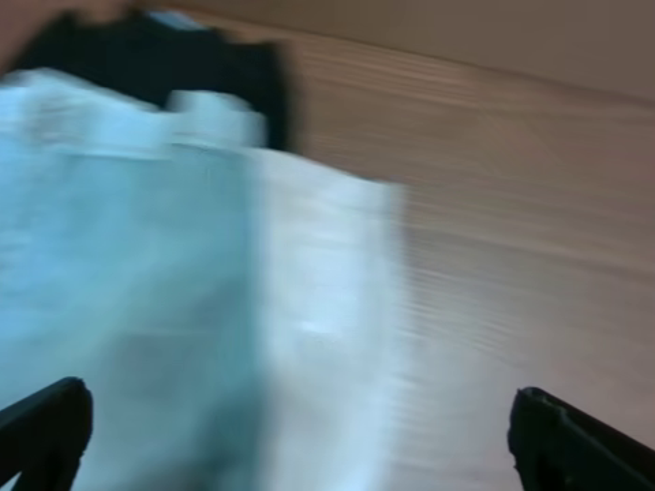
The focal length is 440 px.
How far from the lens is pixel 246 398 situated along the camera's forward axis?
269 millimetres

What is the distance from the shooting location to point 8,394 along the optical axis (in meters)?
0.245

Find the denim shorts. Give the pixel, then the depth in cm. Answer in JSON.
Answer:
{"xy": [92, 293], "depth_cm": 26.9}

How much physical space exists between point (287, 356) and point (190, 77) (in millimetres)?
221

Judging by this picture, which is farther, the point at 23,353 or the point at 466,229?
the point at 466,229

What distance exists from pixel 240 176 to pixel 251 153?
0.043 metres

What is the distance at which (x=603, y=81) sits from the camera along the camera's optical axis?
393 millimetres

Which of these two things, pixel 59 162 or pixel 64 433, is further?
pixel 59 162

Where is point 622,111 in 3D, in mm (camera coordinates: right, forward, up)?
(269, 416, 123)

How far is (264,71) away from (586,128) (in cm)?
28.9

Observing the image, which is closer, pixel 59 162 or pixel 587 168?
pixel 59 162

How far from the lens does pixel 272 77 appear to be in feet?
1.186

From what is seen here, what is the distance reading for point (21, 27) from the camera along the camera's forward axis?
36.2 centimetres

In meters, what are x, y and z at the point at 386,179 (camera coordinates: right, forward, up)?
(0.048, 0.367, 0.054)

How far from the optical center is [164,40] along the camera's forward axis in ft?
1.123

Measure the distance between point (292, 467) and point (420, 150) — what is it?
0.262 meters

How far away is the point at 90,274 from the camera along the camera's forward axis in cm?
27.2

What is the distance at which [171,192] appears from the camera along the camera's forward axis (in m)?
0.287
